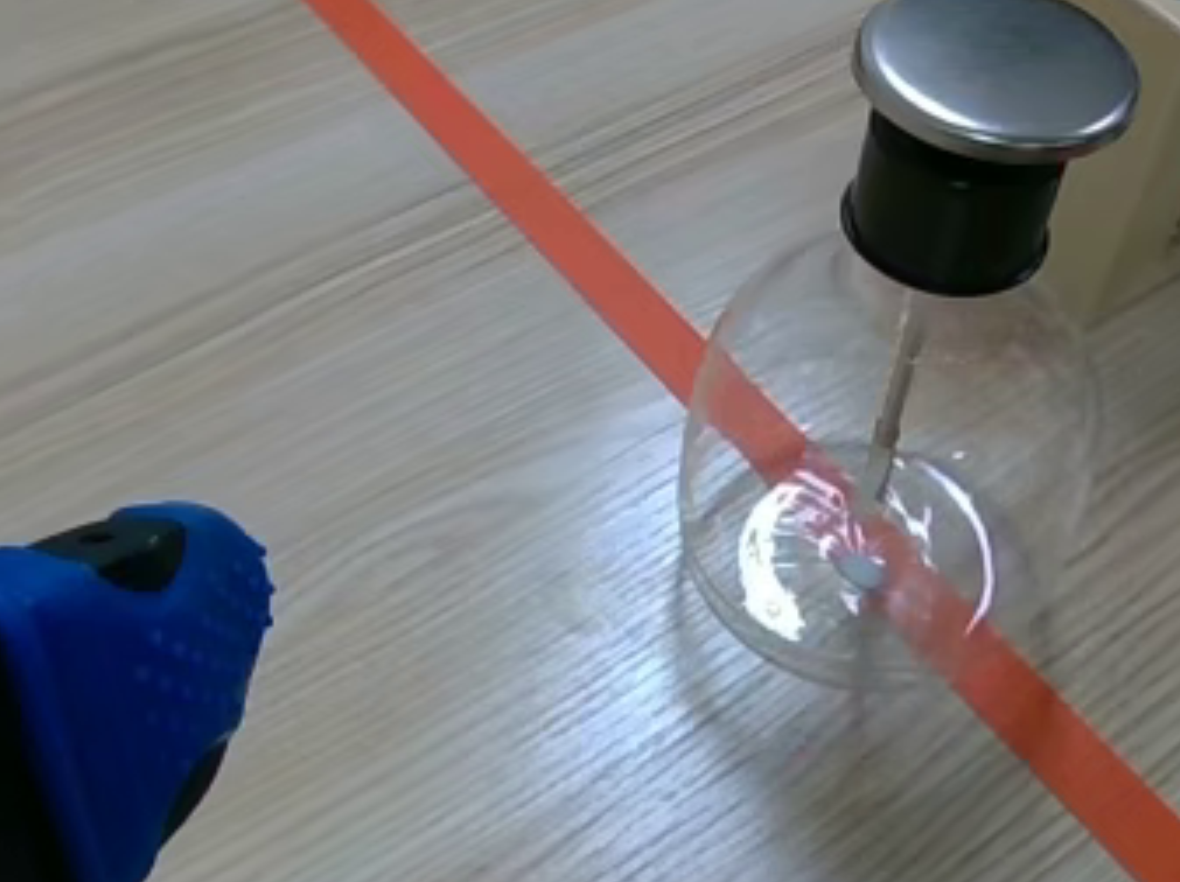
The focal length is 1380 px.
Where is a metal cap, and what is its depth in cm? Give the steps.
Location: (985, 68)
Edges: (858, 37), (1133, 106)
Span in pixels = √((1133 - 858)² + (106 - 37)²) = 284 px
Actual span ≈ 4.7 cm
Depth = focal length × actual span / span in pixels = 1380 × 4.7 / 284 = 22.8 cm
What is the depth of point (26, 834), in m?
0.087
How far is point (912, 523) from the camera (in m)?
0.290
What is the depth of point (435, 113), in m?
0.456
